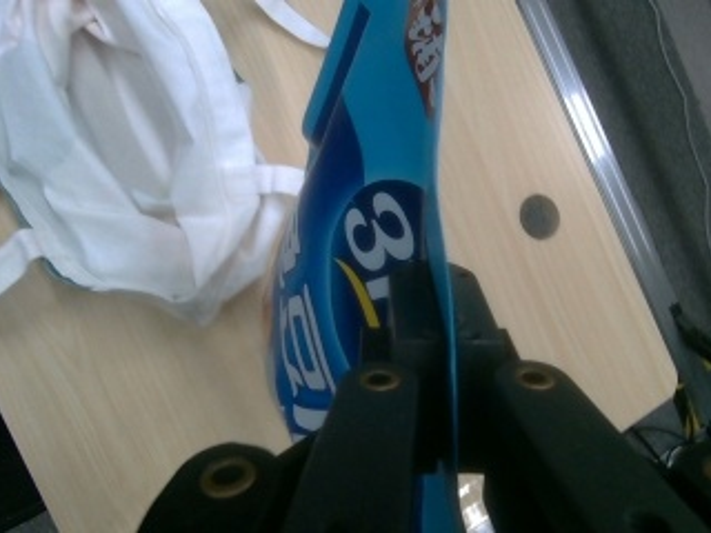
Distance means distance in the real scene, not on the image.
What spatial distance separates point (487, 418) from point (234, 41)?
1.524 ft

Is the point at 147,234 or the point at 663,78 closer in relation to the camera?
the point at 147,234

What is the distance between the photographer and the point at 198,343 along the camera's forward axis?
1.388 feet

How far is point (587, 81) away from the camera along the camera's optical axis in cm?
133.8

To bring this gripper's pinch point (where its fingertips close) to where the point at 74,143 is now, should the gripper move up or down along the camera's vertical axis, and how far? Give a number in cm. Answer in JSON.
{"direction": "up", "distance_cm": 9.6}

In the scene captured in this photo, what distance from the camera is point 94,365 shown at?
1.327 feet

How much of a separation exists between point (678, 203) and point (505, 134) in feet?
3.90

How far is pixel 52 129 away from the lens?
359 mm

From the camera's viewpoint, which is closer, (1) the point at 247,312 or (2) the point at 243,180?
(2) the point at 243,180

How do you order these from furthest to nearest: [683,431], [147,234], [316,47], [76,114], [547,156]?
[683,431] > [547,156] > [316,47] > [76,114] > [147,234]

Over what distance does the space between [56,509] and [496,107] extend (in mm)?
542

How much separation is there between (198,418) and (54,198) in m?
0.21

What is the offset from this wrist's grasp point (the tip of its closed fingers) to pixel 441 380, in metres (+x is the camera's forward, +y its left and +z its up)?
(-0.031, 0.001, -0.013)

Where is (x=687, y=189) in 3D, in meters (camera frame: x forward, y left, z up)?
(1.394, -1.001, 0.231)

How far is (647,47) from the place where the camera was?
55.02 inches

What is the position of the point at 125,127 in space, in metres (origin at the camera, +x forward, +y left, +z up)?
(0.423, 0.196, 0.119)

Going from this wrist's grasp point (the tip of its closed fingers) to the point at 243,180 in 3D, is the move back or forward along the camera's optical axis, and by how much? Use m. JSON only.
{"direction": "forward", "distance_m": 0.280}

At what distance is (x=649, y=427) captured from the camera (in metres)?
1.31

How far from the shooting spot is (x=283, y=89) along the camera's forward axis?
18.08 inches

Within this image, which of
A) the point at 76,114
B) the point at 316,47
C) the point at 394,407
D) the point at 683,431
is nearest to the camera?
the point at 394,407

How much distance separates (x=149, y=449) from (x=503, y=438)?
0.41m

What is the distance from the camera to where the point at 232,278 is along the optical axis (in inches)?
15.36

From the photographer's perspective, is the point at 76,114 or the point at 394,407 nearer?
the point at 394,407

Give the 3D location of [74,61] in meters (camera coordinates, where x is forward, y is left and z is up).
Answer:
(0.418, 0.236, 0.174)

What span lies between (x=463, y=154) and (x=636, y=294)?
0.851ft

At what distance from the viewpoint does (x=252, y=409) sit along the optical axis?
42.7cm

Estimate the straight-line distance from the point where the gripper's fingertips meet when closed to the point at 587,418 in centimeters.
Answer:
5.5
